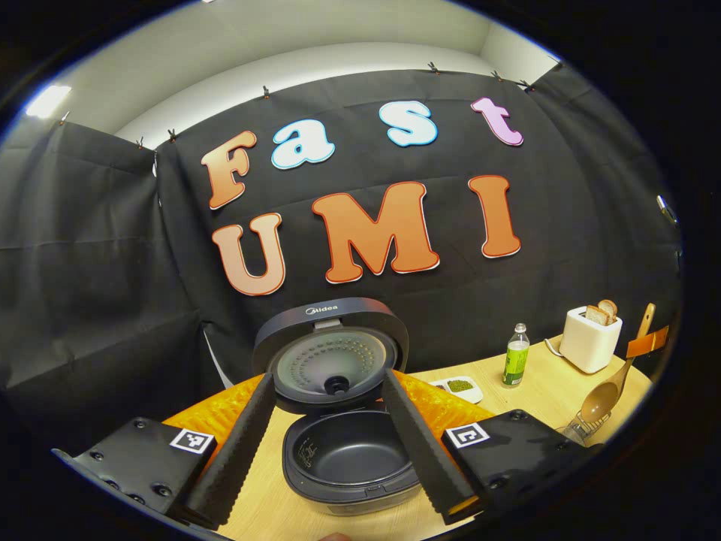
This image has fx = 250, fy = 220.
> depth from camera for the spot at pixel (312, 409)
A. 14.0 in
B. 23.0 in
A.
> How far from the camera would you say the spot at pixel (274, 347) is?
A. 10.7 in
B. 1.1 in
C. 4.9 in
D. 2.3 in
A.
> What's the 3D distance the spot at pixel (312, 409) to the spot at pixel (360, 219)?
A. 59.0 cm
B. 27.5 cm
A.
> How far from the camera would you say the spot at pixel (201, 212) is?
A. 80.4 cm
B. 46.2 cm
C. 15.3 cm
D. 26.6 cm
A.
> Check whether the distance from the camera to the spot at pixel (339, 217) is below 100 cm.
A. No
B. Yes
B.
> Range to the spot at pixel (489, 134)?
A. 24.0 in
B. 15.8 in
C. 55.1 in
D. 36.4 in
A.
